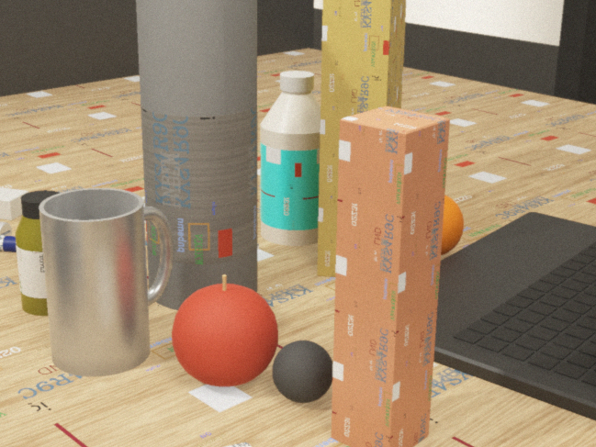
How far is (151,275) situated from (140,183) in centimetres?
30.2

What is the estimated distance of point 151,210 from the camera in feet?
2.251

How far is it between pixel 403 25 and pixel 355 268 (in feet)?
1.430

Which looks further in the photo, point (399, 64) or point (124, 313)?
point (399, 64)

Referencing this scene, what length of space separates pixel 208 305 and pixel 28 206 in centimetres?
18.6

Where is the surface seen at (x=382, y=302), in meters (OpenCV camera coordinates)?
(0.046, 0.043, 0.533)

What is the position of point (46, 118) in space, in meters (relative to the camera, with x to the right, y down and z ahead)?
(-0.339, -0.141, 1.308)

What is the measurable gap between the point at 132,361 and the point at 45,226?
0.363 feet

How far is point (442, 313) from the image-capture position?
0.727m

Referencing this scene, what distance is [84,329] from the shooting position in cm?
64.2

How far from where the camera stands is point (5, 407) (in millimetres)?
615

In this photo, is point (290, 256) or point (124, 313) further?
point (290, 256)

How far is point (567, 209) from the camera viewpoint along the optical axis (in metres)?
0.985

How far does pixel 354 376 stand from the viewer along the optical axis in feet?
1.844

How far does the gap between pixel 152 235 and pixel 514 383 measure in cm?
29.1

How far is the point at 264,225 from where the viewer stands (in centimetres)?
89.3

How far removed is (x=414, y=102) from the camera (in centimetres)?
142.1

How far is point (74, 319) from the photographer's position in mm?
641

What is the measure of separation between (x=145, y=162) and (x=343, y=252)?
0.246m

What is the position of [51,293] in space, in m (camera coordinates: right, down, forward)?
(-0.164, 0.046, 0.645)
